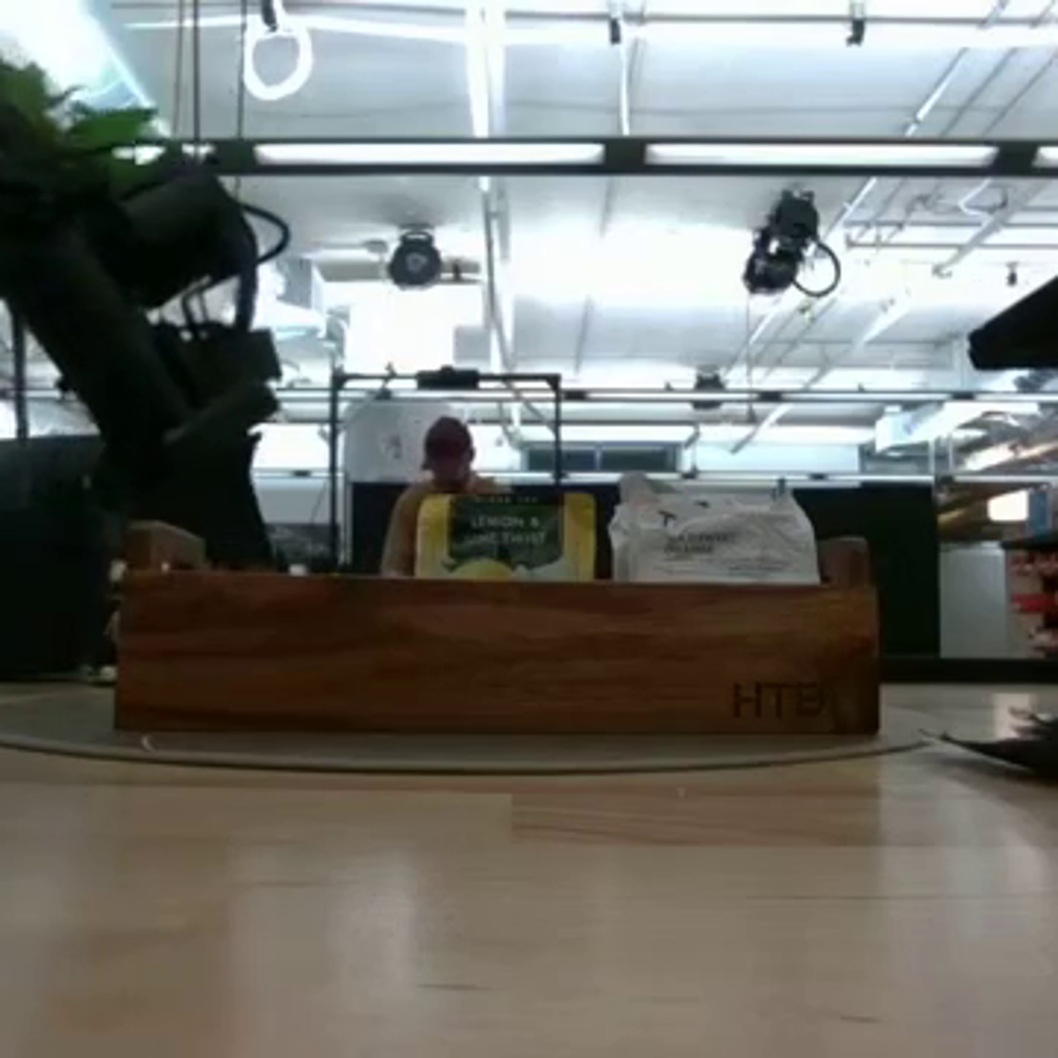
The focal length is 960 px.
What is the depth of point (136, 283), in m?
0.543
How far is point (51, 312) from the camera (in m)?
0.499
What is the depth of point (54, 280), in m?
0.495
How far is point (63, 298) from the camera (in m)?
0.498
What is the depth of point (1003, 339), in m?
0.392
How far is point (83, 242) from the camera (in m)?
0.507
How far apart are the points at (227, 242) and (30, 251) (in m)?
0.107
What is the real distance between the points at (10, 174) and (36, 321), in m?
0.072
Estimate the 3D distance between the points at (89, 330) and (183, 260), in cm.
6.9
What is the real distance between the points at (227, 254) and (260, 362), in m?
0.066
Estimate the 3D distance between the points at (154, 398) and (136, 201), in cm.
11.0
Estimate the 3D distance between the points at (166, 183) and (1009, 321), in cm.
43.9
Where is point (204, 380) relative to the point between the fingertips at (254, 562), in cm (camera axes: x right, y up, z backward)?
-1.7, 10.4, 4.1
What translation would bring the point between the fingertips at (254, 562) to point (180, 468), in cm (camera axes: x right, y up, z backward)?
-1.0, 5.0, 10.1
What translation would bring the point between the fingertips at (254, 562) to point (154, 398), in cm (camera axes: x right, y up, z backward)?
-3.9, 9.1, 5.8
